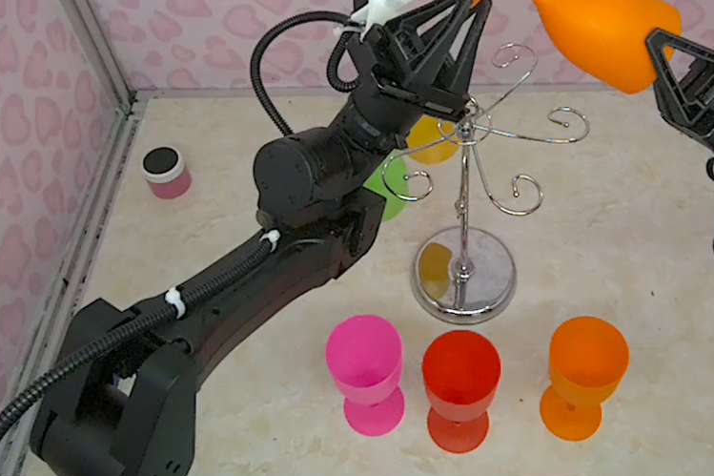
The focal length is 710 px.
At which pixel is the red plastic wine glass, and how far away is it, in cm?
(460, 374), 78.5 cm
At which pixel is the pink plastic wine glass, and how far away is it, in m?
(365, 356), 0.793 m
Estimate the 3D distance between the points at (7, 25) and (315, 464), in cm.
69.6
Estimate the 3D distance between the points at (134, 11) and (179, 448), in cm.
83.8
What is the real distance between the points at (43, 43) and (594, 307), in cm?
87.5
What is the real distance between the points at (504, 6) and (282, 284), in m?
0.71
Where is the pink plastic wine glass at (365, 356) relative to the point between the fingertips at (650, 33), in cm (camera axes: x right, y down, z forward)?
-24.5, 32.0, 23.0
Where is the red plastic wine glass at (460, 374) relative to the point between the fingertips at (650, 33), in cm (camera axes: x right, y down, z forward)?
-13.9, 33.8, 22.2
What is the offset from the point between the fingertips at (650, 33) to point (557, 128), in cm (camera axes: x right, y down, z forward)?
-3.9, 6.8, 18.9
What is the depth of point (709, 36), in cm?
118.8
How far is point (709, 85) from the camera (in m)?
0.57
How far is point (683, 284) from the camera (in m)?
0.99
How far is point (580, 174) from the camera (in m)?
1.11
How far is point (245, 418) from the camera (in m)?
0.88
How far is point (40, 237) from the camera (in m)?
1.04
